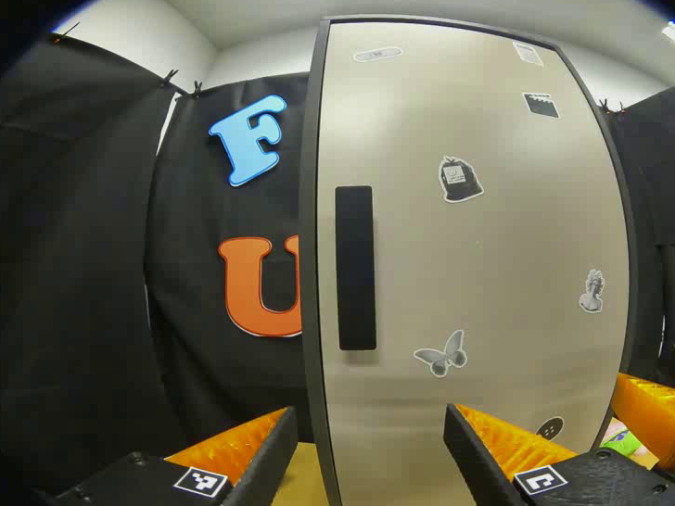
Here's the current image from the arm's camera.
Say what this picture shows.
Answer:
A gripper with open orange-padded jaws faces a pale beige door with a black handle and several stickers on it.
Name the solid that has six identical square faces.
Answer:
A cube.
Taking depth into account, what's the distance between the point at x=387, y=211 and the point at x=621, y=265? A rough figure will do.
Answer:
approximately 11 inches
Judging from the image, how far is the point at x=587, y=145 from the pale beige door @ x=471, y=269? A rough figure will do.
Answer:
approximately 10 inches
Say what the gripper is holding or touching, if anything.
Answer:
Nothing; its jaws are empty.
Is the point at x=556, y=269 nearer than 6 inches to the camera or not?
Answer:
no
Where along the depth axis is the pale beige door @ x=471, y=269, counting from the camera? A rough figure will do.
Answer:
approximately 9 inches
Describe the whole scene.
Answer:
A pale beige door panel with a dark frame, a long black handle and scattered grey and black stickers fills much of the view. Black sheets hang behind it, with a blue letter F and an orange letter U on the left. Orange-padded gripper jaws with black-and-white square markers reach in from the bottom, and a white wall and ceiling show above.
